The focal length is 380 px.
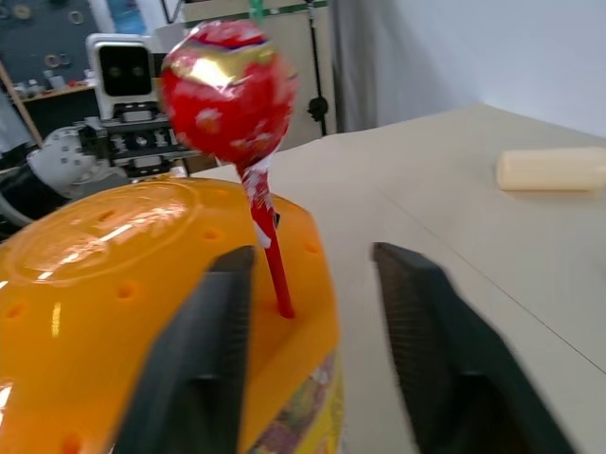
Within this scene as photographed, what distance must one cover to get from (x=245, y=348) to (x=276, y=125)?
47mm

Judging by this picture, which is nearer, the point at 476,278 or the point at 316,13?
the point at 476,278

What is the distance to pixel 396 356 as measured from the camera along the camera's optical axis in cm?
8.4

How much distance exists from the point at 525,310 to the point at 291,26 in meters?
0.88

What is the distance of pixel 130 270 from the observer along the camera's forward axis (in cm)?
11.5

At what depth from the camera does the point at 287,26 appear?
938mm

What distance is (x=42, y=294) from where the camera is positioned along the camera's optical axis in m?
0.11

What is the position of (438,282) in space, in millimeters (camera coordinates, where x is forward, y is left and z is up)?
(75, -29, -11)

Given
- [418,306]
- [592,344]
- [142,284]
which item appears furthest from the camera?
[592,344]

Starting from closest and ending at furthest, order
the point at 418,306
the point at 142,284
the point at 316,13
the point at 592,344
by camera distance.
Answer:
1. the point at 418,306
2. the point at 142,284
3. the point at 592,344
4. the point at 316,13

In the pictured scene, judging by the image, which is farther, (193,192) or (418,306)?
(193,192)

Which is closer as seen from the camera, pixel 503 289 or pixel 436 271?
pixel 436 271

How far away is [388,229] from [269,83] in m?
0.40

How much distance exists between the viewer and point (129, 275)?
0.11 meters

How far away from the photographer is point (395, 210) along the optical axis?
497 mm

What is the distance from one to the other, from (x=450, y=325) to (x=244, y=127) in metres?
0.06

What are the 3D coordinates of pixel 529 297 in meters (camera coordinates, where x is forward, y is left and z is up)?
(0.329, -0.208, -0.064)

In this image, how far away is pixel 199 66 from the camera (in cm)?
7.3

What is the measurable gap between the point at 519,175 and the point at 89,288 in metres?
0.50

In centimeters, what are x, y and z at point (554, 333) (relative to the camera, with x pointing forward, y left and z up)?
(29.5, -20.6, -8.6)

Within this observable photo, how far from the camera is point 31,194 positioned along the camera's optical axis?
0.35 m

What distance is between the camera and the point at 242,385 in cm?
7.0

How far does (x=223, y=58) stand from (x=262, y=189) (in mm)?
28
